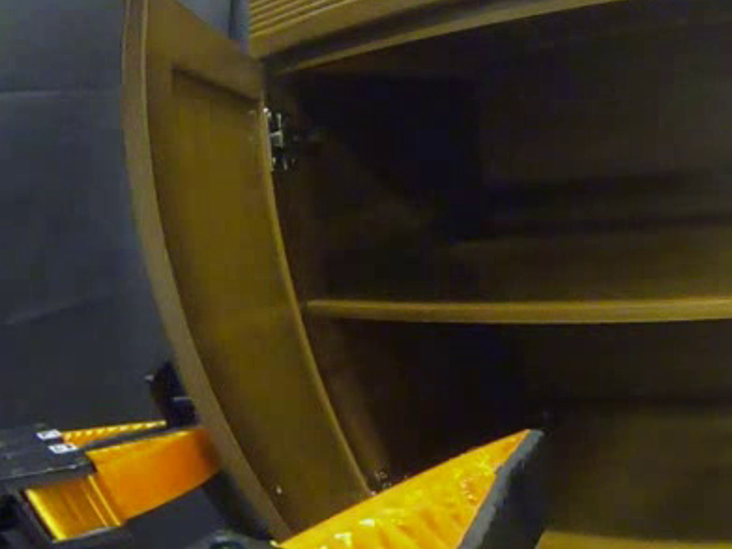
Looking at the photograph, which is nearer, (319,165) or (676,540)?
(676,540)

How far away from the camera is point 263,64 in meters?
0.492

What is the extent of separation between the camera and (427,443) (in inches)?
27.23

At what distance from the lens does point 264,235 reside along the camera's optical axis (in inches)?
21.00

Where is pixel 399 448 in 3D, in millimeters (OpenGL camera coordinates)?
(20, -214, -653)

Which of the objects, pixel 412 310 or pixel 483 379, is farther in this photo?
pixel 483 379

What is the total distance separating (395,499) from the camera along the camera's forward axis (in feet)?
0.429

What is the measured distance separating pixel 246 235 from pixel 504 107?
0.423m

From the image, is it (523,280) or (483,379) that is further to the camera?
(483,379)

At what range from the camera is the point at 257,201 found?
0.528m

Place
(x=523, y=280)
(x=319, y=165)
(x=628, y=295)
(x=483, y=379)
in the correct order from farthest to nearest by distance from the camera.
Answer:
(x=483, y=379) > (x=319, y=165) > (x=523, y=280) > (x=628, y=295)

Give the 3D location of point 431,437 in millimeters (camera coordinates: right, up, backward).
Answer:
(62, -215, -696)

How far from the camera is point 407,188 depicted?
696mm

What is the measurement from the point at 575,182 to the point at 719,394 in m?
0.376

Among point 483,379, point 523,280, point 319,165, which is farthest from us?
point 483,379

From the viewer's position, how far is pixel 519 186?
0.769 metres

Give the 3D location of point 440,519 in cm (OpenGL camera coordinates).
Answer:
(1.0, -5.9, -12.1)

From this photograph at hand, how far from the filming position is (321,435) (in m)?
0.563

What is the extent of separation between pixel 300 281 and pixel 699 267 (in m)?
0.353

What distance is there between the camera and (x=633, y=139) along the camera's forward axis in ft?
2.130

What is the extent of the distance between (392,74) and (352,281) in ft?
0.855

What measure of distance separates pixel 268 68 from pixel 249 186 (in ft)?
0.363

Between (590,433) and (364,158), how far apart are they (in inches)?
18.41
